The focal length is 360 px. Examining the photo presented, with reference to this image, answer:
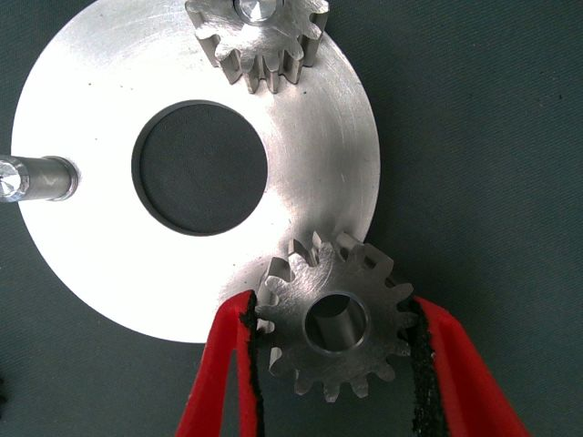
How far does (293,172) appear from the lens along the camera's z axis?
0.136 m

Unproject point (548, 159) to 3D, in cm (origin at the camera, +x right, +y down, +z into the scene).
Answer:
(10.5, -2.6, 14.7)

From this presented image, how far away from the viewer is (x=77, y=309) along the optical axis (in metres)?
0.140

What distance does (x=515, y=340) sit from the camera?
155 mm

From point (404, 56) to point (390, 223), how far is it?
6.6 cm

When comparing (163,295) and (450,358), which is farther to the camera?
(163,295)

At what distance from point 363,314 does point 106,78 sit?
120 millimetres

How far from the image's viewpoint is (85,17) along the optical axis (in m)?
0.124

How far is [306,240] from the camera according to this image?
139 millimetres

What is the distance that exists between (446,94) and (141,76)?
11.7 cm

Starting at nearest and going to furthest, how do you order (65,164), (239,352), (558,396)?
1. (239,352)
2. (65,164)
3. (558,396)

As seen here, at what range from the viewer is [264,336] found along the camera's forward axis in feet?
0.289

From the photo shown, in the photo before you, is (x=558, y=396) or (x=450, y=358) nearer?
(x=450, y=358)

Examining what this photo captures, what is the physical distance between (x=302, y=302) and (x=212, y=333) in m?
0.022

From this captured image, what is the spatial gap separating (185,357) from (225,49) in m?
0.116

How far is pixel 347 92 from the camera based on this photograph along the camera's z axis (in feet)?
0.436

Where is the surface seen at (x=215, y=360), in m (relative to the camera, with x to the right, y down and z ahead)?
(-0.017, 0.028, 0.072)

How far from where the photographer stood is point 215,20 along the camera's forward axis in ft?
0.328

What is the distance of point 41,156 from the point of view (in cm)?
12.8

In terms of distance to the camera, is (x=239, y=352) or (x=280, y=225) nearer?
(x=239, y=352)

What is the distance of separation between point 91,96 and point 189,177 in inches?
1.73

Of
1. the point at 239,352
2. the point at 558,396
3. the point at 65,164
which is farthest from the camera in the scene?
the point at 558,396

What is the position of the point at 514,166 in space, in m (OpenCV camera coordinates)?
(0.090, -0.023, 0.146)
